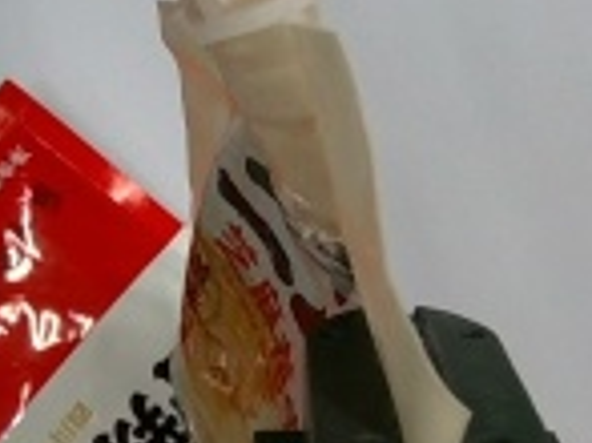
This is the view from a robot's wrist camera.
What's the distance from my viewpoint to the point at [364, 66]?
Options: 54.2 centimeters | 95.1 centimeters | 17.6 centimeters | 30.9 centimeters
30.9 centimeters
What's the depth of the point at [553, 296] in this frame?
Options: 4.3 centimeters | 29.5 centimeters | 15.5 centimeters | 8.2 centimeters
29.5 centimeters
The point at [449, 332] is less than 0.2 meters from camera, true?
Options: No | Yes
Yes
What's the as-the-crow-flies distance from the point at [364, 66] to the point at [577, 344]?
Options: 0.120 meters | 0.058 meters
0.120 meters
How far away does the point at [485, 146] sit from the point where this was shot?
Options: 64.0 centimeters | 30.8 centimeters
30.8 centimeters
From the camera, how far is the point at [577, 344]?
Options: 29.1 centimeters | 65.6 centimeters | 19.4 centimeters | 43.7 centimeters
29.1 centimeters
